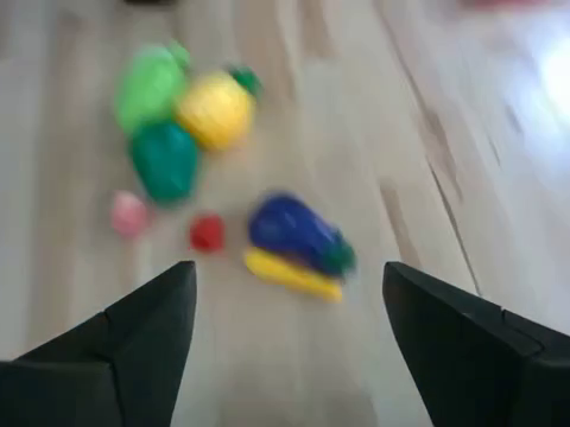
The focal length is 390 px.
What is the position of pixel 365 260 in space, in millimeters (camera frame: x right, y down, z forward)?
(54, 32, 268)

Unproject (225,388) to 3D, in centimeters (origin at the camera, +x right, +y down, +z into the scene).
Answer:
(-3.6, 10.4, 22.9)

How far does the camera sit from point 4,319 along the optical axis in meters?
0.235

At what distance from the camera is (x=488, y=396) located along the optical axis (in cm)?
7.1

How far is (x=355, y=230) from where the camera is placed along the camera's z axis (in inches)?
10.92

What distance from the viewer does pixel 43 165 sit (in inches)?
11.12

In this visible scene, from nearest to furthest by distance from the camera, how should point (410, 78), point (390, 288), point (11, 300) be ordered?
point (390, 288) → point (11, 300) → point (410, 78)

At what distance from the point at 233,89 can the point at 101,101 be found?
0.123 meters

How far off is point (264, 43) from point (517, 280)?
0.909 feet

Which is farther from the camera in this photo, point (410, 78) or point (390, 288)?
point (410, 78)

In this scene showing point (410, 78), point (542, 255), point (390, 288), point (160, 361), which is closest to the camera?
point (160, 361)

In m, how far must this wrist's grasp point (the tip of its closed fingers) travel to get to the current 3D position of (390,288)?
0.027

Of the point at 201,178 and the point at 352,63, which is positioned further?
the point at 352,63

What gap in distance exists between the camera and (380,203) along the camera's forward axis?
11.33 inches

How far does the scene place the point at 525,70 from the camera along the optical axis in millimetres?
352

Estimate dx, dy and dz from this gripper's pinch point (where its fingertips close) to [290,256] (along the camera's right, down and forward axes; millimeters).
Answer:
(-1, 10, 146)

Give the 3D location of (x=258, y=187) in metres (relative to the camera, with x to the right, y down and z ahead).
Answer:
(-0.020, -0.019, 0.287)

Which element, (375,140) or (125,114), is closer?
(125,114)

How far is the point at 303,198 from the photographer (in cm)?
28.5

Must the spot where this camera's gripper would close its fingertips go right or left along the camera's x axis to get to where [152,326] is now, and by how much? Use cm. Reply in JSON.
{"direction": "left", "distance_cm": 2.9}

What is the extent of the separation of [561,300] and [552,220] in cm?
6.0

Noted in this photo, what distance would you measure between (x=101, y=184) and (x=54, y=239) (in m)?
0.050

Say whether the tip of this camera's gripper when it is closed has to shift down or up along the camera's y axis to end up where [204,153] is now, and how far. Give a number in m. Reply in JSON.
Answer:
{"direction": "up", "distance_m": 0.064}

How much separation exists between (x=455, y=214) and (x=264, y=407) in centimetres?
18.7

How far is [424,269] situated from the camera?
0.881 feet

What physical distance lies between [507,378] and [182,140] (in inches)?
8.93

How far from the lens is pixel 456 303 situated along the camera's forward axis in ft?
0.273
